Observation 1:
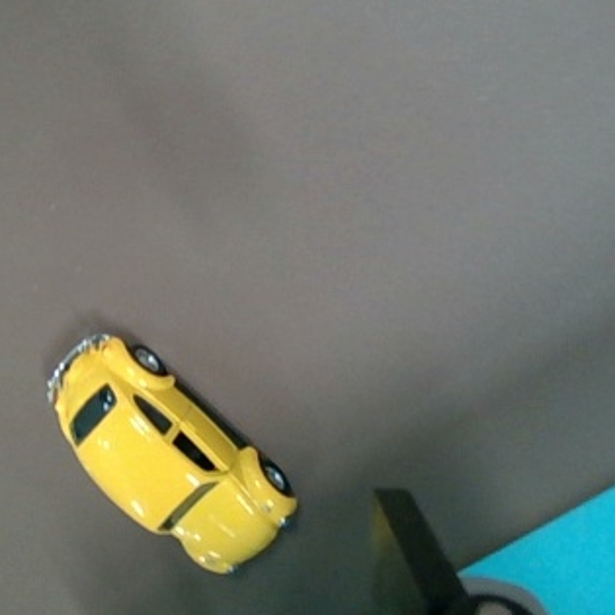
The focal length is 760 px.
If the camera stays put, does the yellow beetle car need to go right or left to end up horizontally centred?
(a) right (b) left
a
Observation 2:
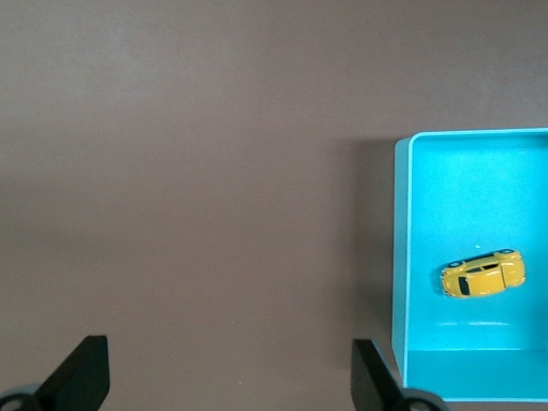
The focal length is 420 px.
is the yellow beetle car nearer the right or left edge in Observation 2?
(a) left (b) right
b
